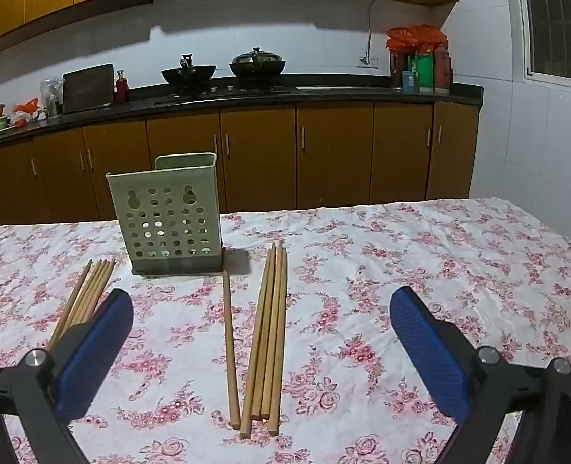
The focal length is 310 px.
**Question:** how far is it the spot at pixel <310, 129> to the spot at pixel <18, 124>
[feet] Leave out the unit.
**Answer:** 6.8

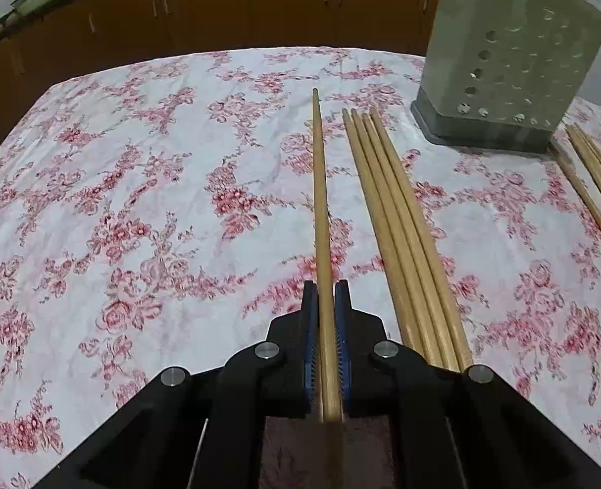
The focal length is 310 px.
**Question:** how far is it the spot at pixel <190, 182> to the spot at pixel <390, 48>
[feet] Leave out the unit.
**Answer:** 4.6

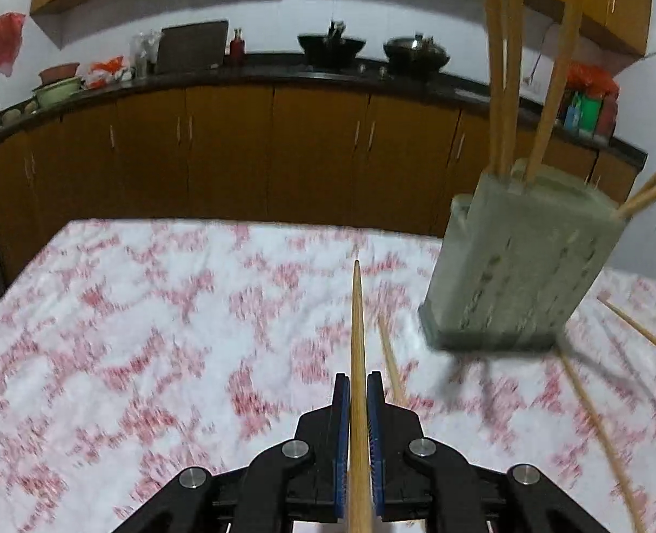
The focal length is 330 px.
**Question:** how far is it the spot at pixel <395, 109> to the spot at pixel <268, 406>
[feet] Leave out the unit.
**Answer:** 4.3

